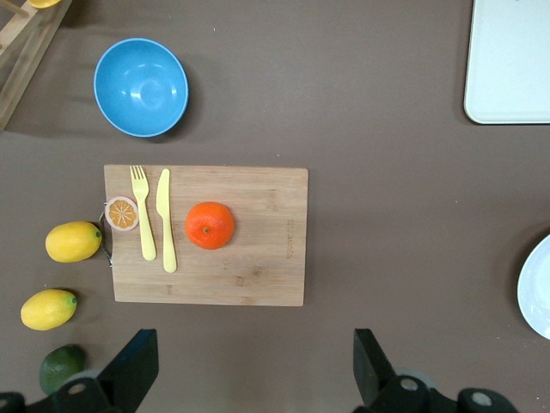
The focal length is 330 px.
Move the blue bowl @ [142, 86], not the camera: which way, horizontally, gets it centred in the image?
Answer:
right
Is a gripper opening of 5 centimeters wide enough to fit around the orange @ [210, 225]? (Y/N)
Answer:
N.
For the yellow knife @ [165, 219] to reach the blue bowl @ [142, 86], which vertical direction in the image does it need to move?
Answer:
up
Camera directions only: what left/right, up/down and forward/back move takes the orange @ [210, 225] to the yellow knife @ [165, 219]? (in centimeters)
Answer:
left 8.7, up 0.7, forward 5.4
